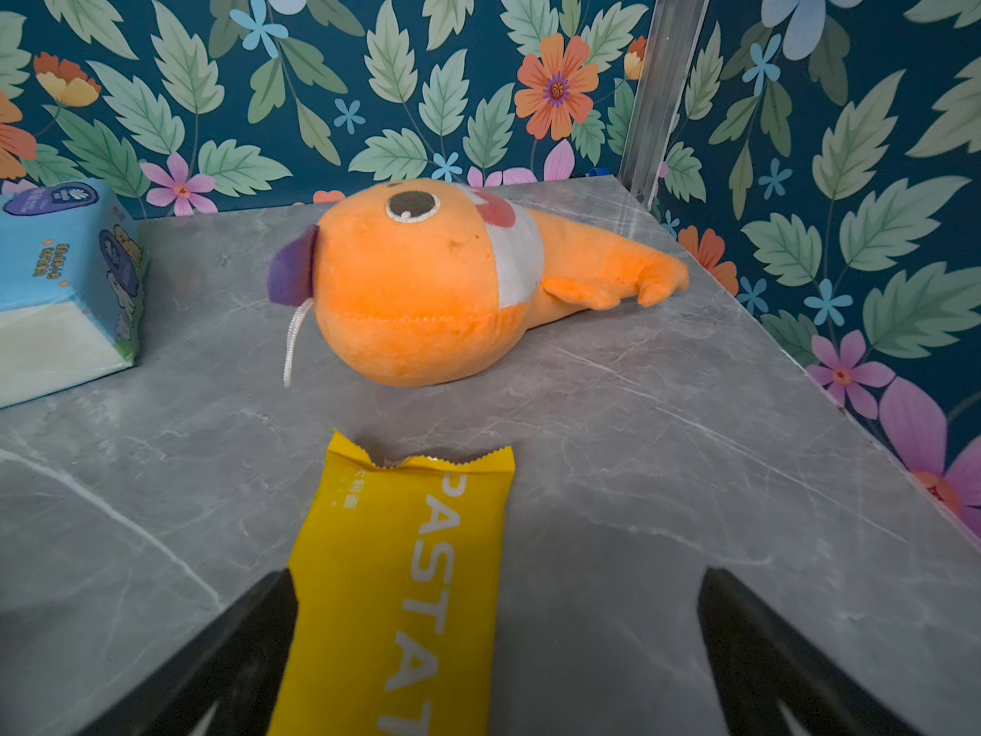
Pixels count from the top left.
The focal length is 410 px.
In this gripper-camera view, which is farther from the fingertips: the orange plush toy or the yellow pack located at x=395, y=555?
The orange plush toy.
Toward the orange plush toy: must the light-blue tissue pack located at x=10, y=286 shift left or right in the frame?
Right.
Does the yellow pack located at x=395, y=555 need to move down or up in the image so that it reaches the light-blue tissue pack located at x=10, y=286?
Up.
